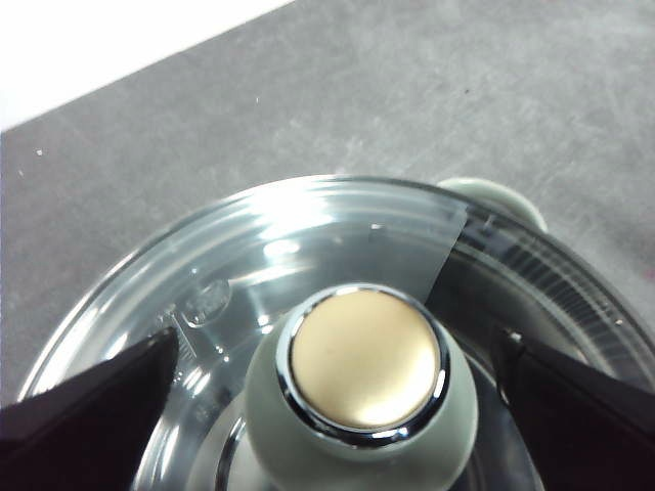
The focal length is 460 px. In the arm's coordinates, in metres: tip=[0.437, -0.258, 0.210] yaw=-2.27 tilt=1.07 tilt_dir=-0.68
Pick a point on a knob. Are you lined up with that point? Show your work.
Knob: pixel (365, 382)
Where the gripper would land, going straight down: (334, 340)
Gap right in the picture ≈ 0.008 m
Gap up in the picture ≈ -0.014 m
Picture right, in the arm's axes = (cos(yaw), sin(yaw)) = (cos(-2.27), sin(-2.27)) = (-0.644, -0.765)
Picture up, in the arm's axes = (-sin(yaw), cos(yaw)) = (0.765, -0.644)
Move = gap right * picture right + gap up * picture up = 0.008 * (-0.644, -0.765) + (-0.014) * (0.765, -0.644) = (-0.016, 0.003) m
Goal = tip + move = (0.437, -0.258) + (-0.016, 0.003) = (0.421, -0.255) m
Distance to move = sqrt((-0.016)^2 + 0.003^2) = 0.016 m
Lined up (within 0.02 m)? 0.016 < 0.02, so yes
